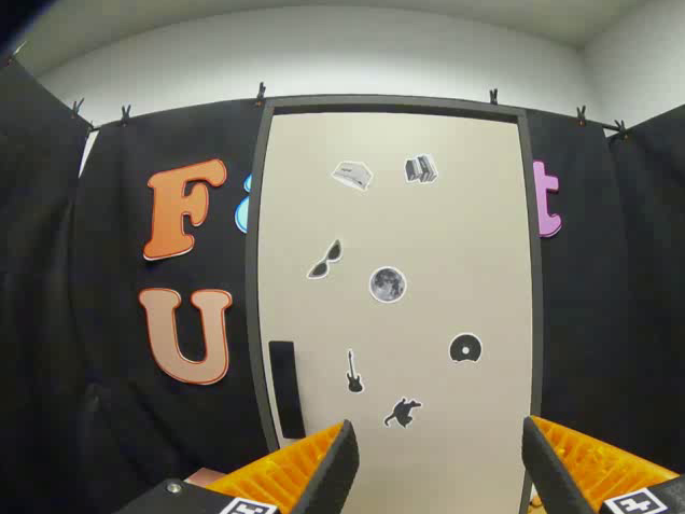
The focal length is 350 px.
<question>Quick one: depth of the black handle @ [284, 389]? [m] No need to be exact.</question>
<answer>The black handle @ [284, 389] sits about 0.38 m away.</answer>
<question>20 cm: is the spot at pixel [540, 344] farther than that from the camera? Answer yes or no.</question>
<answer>Yes.</answer>
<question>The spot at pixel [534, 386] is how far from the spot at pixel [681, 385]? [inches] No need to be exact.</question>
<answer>Best guess: 30 in.</answer>
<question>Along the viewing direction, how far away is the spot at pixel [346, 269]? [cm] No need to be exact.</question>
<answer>The depth is 41 cm.</answer>
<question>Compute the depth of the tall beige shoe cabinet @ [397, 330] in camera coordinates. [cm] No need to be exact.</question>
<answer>40 cm, roughly.</answer>
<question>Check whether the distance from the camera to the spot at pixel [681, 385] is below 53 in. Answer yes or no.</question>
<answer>Yes.</answer>
